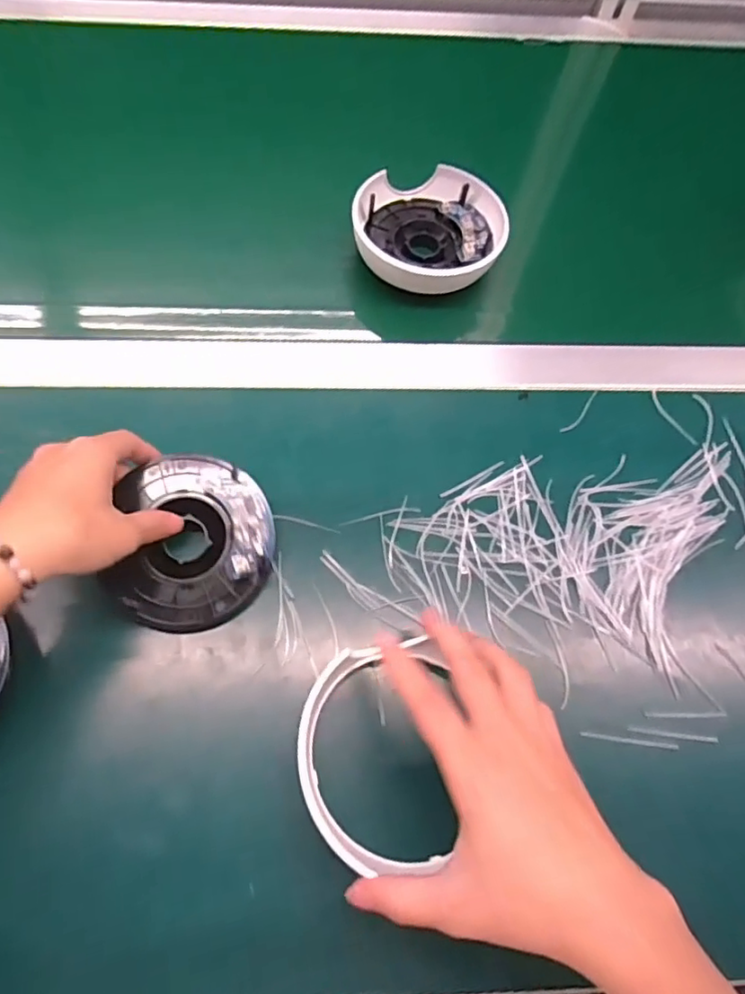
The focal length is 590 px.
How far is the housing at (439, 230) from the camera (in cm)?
46.3
